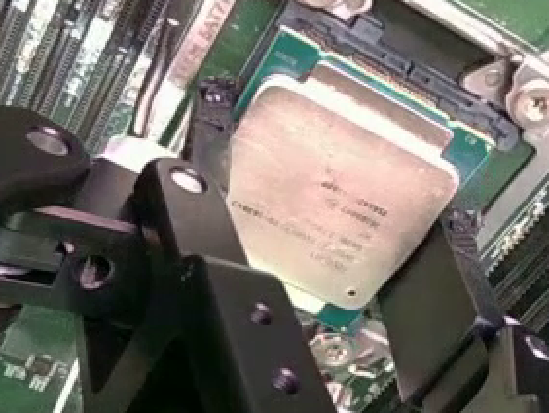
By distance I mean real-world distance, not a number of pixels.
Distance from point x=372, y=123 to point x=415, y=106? 0.009 m or so.
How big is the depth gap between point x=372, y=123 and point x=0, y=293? Estimated 0.042 m.
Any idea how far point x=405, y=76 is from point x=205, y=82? ~0.037 m
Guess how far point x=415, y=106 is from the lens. Somewhere near 0.143 m.
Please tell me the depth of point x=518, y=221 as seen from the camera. Around 0.162 m.
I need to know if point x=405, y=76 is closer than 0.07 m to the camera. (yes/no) no
